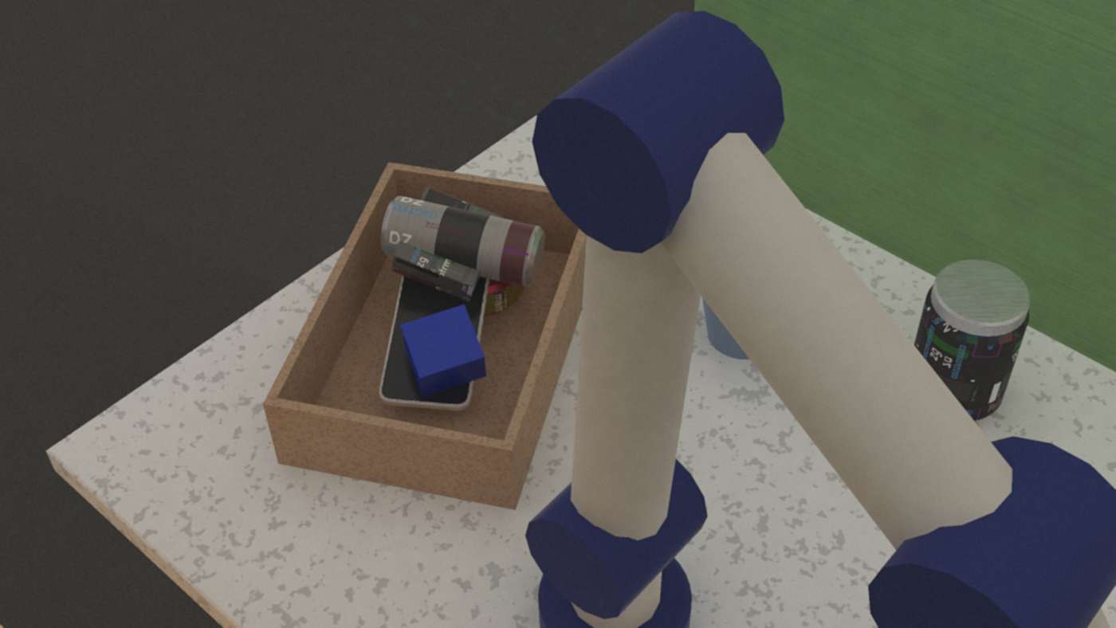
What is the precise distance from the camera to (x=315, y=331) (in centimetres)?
112.2

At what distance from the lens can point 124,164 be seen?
283.7 cm

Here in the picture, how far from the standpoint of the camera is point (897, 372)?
2.002 ft

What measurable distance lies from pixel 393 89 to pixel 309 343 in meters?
1.965

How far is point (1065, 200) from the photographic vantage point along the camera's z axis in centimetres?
137.8

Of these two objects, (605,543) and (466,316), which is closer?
(605,543)

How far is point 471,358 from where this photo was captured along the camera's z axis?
1.100m

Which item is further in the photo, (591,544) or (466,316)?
(466,316)

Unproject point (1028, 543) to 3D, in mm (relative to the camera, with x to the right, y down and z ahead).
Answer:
(200, 97, 582)

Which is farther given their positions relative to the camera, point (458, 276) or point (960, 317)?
point (458, 276)

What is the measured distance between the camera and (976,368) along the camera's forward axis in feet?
3.539

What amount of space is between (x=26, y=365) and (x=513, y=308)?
1.525m

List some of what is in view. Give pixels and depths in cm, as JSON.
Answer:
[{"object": "jar", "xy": [974, 331], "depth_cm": 105.6}, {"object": "can", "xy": [465, 239], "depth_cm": 115.5}]

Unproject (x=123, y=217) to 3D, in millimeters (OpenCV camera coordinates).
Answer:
(-865, -193, 2722)

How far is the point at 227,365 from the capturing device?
118.9cm

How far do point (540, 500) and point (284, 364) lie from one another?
230 mm

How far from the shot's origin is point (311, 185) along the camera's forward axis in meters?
2.782

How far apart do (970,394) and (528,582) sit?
1.269ft
